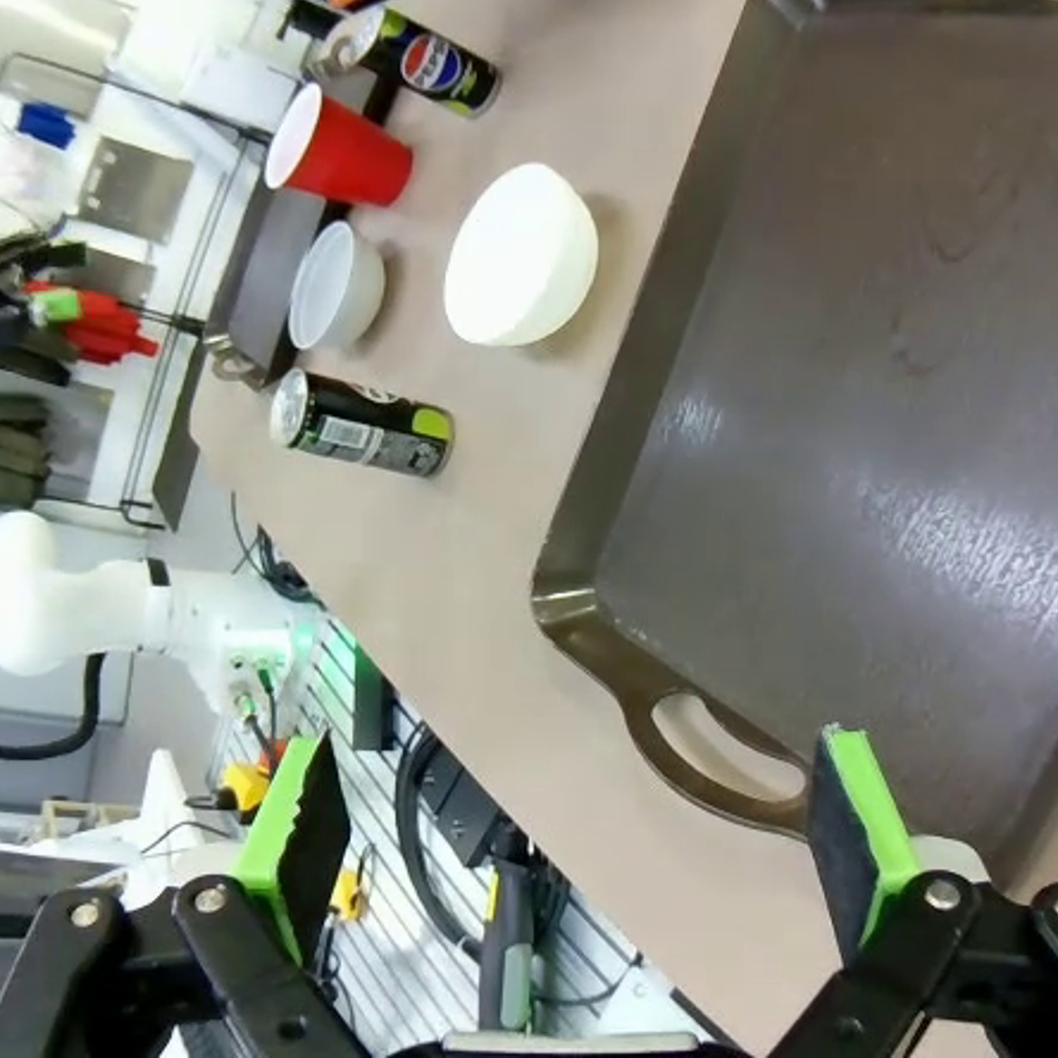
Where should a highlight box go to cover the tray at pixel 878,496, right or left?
right
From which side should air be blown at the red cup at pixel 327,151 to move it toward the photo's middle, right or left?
left
